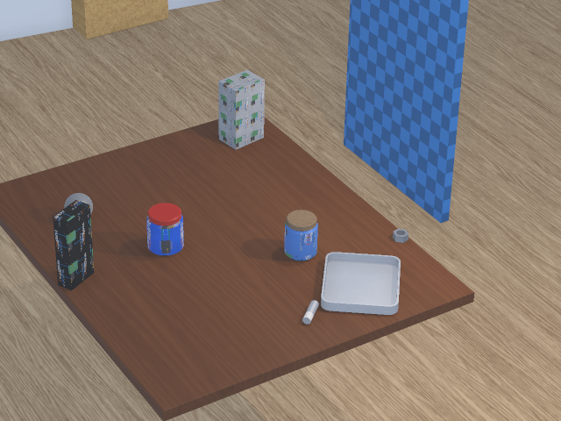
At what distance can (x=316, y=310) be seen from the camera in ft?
11.259

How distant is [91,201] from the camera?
3.710 meters

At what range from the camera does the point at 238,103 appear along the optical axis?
3.932 m

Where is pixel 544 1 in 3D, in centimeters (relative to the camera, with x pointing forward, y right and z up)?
(627.1, 105.0, 83.1)

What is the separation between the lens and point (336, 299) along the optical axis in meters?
3.477

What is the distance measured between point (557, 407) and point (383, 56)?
51.68 inches

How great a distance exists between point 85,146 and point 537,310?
5.422 ft

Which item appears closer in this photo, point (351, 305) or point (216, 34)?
point (351, 305)

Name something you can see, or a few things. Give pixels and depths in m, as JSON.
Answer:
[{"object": "battery", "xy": [310, 311], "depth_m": 3.414}, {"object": "box", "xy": [241, 109], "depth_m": 3.948}]

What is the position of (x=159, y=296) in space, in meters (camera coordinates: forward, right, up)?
(3.482, -0.266, -0.189)

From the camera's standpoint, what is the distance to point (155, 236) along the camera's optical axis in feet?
11.737

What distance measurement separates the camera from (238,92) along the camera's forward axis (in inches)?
154.15

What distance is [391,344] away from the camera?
14.546 feet

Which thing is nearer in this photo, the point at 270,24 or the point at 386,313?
the point at 386,313

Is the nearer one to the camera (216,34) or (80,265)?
(80,265)

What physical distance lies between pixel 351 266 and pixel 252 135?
1.928 ft

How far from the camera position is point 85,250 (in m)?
3.489

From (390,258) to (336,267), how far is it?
125 mm
